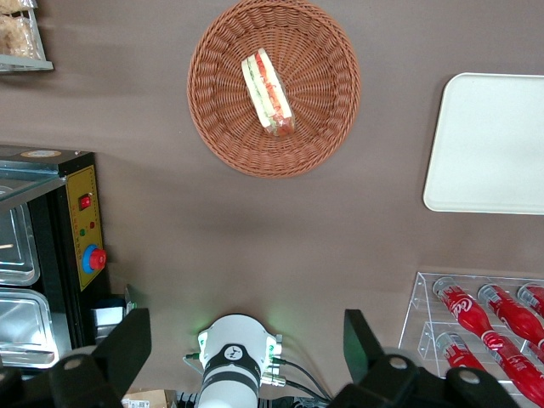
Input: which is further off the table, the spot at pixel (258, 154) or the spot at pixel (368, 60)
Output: The spot at pixel (258, 154).
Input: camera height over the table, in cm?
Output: Roughly 64.5 cm.
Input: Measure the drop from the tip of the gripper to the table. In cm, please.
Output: Roughly 51.1 cm.
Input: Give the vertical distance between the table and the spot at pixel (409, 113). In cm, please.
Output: Roughly 0.0 cm.
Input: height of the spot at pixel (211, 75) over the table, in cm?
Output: Roughly 2.3 cm.
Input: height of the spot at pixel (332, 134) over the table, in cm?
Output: Roughly 4.5 cm.
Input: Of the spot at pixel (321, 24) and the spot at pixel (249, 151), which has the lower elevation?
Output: The spot at pixel (249, 151).
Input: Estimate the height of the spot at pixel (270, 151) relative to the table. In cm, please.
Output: Roughly 1.8 cm.
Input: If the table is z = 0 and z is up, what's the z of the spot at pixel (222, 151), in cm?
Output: Roughly 5.2 cm.
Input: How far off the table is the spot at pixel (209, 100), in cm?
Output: Roughly 2.5 cm.
